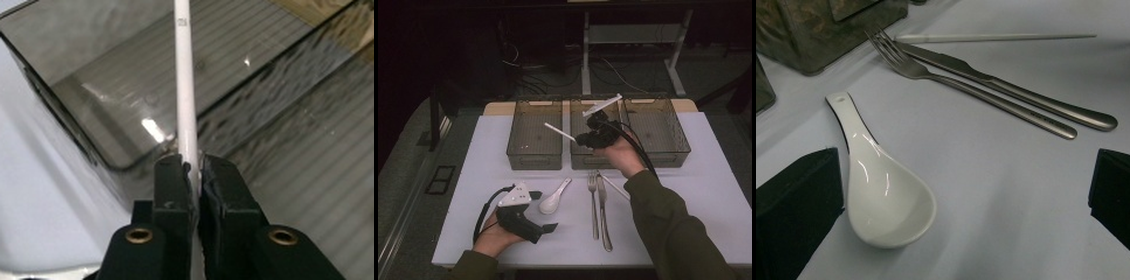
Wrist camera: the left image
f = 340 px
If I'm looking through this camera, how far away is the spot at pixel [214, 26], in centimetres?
About 32.9 centimetres.

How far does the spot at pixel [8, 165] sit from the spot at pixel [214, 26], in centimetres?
About 22.4 centimetres.

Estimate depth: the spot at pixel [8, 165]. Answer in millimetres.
About 253 millimetres.

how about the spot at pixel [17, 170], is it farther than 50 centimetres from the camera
No.

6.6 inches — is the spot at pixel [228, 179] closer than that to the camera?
Yes.

